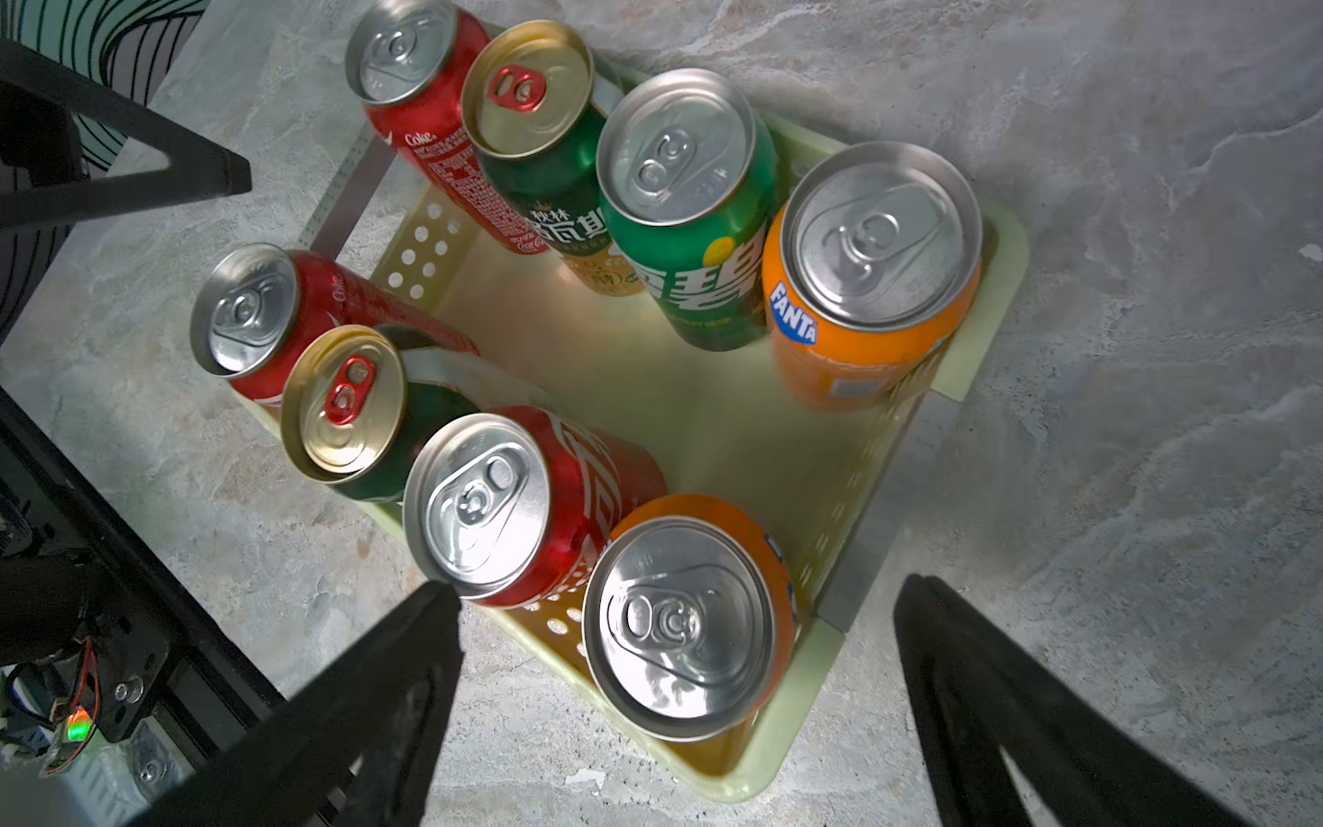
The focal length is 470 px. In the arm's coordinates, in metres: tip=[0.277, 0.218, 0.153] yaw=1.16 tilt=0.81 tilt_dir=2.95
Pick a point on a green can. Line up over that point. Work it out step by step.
Green can: at (686, 153)
Where the gripper would land: (697, 651)
Error right in the picture ≈ -0.001 m
Error up in the picture ≈ 0.143 m
Picture right, in the arm's axes = (cos(yaw), sin(yaw)) = (cos(1.16), sin(1.16)) = (0.399, 0.917)
Picture up, in the arm's axes = (-sin(yaw), cos(yaw)) = (-0.917, 0.399)
Move = error right * picture right + error up * picture up = -0.001 * (0.399, 0.917) + 0.143 * (-0.917, 0.399) = (-0.132, 0.056) m
Target = tip + move = (0.277, 0.218) + (-0.132, 0.056) = (0.145, 0.274) m
Length of the move = sqrt((-0.132)^2 + 0.056^2) = 0.143 m
Already lined up (within 0.02 m)? 0.143 >= 0.02, so no
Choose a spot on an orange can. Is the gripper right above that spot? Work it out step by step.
Orange can: at (875, 239)
Where the gripper would land: (697, 651)
Error right in the picture ≈ 0.055 m
Error up in the picture ≈ 0.106 m
Picture right, in the arm's axes = (cos(yaw), sin(yaw)) = (cos(1.16), sin(1.16)) = (0.399, 0.917)
Picture up, in the arm's axes = (-sin(yaw), cos(yaw)) = (-0.917, 0.399)
Move = error right * picture right + error up * picture up = 0.055 * (0.399, 0.917) + 0.106 * (-0.917, 0.399) = (-0.075, 0.093) m
Target = tip + move = (0.277, 0.218) + (-0.075, 0.093) = (0.202, 0.311) m
Length of the move = sqrt((-0.075)^2 + 0.093^2) = 0.119 m
Lined up (within 0.02 m)? 0.119 >= 0.02, so no
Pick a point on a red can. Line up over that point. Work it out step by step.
Red can: at (415, 41)
Where the gripper would land: (697, 651)
Error right in the picture ≈ -0.117 m
Error up in the picture ≈ 0.216 m
Picture right, in the arm's axes = (cos(yaw), sin(yaw)) = (cos(1.16), sin(1.16)) = (0.399, 0.917)
Picture up, in the arm's axes = (-sin(yaw), cos(yaw)) = (-0.917, 0.399)
Move = error right * picture right + error up * picture up = -0.117 * (0.399, 0.917) + 0.216 * (-0.917, 0.399) = (-0.245, -0.021) m
Target = tip + move = (0.277, 0.218) + (-0.245, -0.021) = (0.032, 0.197) m
Length of the move = sqrt((-0.245)^2 + (-0.021)^2) = 0.246 m
Already lined up (within 0.02 m)? 0.246 >= 0.02, so no
